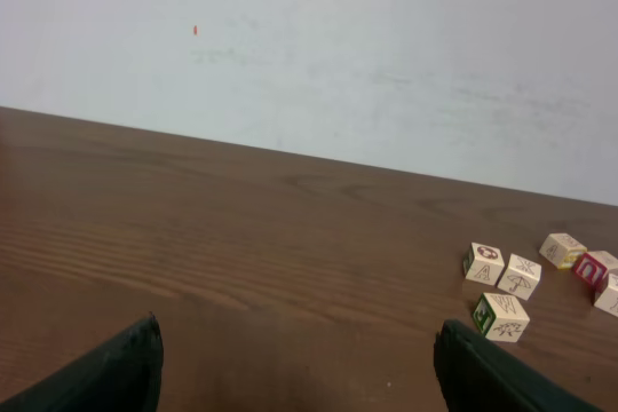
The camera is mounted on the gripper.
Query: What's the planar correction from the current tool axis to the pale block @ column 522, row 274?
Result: 8.7 inches to the right / 5.9 inches down
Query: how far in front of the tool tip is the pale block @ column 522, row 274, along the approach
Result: 9.1 inches
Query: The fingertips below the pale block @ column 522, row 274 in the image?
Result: yes
